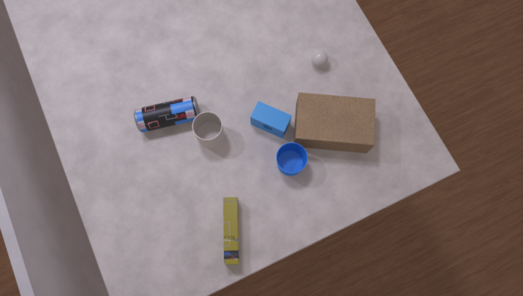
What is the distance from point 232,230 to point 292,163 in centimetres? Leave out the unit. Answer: 19.4
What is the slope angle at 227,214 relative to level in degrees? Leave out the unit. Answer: 1
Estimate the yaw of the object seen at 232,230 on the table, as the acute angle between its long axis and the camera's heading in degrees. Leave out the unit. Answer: 4
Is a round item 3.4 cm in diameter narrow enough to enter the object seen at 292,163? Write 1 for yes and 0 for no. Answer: 1
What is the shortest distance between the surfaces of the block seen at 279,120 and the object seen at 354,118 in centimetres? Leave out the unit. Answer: 1.0
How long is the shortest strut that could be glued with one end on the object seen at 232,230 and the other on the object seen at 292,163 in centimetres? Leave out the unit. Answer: 10.6
